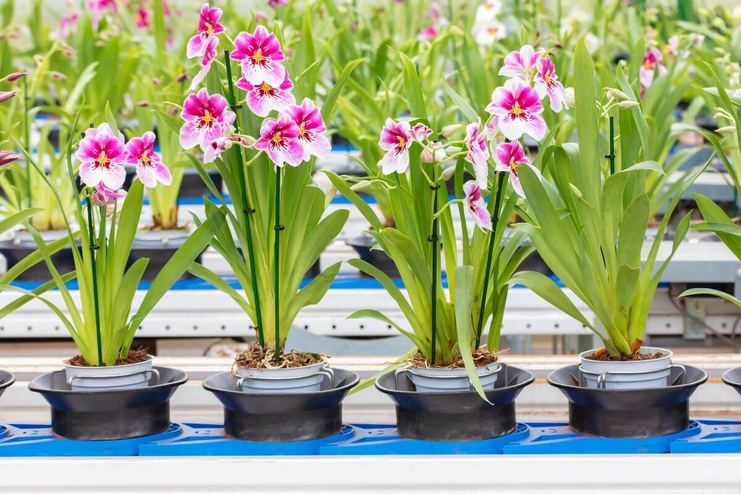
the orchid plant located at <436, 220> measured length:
0.41 m
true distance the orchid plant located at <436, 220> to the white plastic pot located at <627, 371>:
0.31 m
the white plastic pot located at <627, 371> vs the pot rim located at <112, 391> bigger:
the pot rim
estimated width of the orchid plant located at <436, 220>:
0.27 m
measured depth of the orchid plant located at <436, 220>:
1.81 m
